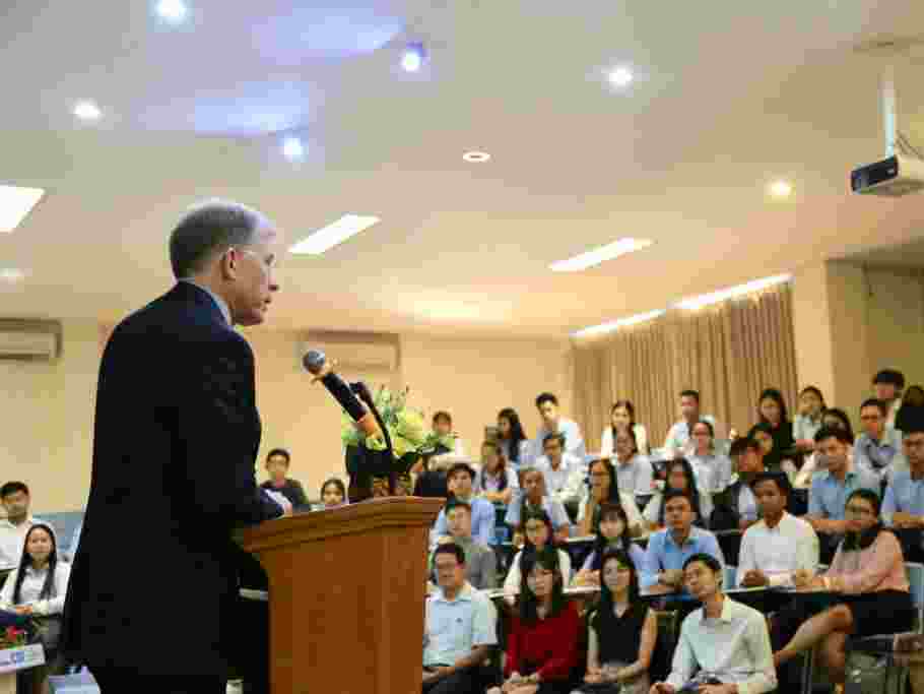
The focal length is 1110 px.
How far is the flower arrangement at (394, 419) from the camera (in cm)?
189.4
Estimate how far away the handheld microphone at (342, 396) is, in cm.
165.3
